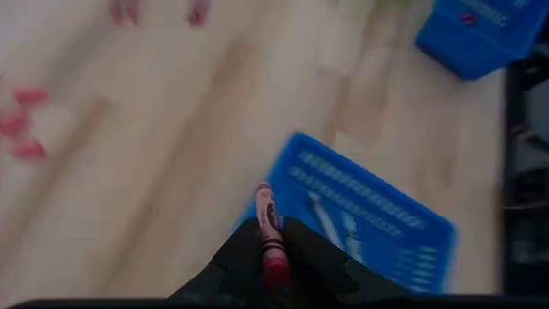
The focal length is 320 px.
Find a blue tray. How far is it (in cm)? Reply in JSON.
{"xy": [381, 226], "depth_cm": 28.9}
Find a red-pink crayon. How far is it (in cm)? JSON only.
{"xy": [275, 263], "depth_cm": 8.2}
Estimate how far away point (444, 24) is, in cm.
36.8
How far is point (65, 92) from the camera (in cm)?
28.7
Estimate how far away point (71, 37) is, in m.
0.308
